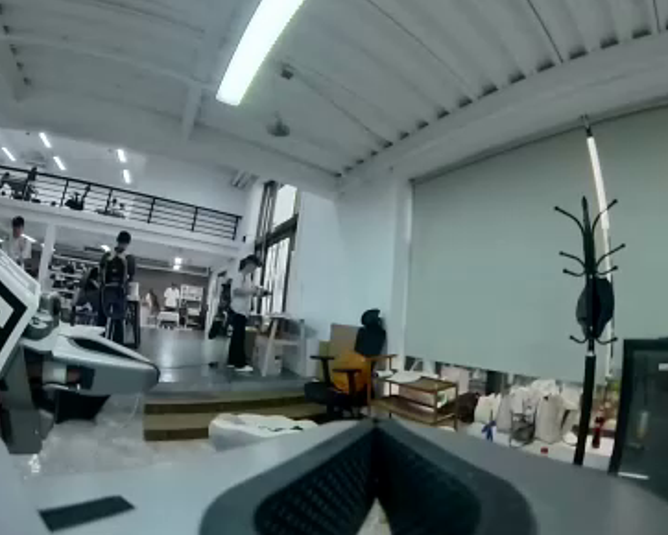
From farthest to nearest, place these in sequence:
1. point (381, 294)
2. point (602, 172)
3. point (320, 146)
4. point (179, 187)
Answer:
point (179, 187) > point (320, 146) > point (381, 294) > point (602, 172)

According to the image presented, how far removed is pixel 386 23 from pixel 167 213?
24.872 feet

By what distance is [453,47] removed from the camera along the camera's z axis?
1570 mm

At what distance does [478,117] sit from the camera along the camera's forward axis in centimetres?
195.9

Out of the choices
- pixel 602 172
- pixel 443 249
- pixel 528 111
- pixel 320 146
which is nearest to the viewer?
pixel 602 172

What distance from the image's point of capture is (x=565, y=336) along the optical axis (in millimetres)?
1409

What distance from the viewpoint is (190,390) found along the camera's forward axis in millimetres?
2609

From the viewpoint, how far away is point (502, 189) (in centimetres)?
200.5

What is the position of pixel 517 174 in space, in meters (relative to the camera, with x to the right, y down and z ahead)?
(1.459, -0.784, 1.905)

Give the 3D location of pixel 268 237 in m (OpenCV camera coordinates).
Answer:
(-1.653, -0.765, 7.049)

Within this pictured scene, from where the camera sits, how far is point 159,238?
281.03 inches

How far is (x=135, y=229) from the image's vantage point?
6.919m

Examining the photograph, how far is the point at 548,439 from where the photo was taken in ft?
3.921

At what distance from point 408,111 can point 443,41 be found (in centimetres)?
80.6

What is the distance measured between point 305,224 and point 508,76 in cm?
354.2

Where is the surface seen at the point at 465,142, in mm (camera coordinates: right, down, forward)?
(1144, -1137, 2206)

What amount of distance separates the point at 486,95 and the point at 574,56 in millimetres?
774

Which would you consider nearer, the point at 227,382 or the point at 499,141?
the point at 499,141

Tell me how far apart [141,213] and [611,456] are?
928.8cm

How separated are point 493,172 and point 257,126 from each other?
2.403m

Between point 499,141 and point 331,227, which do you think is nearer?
point 499,141

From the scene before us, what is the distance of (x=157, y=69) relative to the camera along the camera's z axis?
189.0 centimetres

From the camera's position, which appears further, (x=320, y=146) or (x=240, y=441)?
(x=320, y=146)
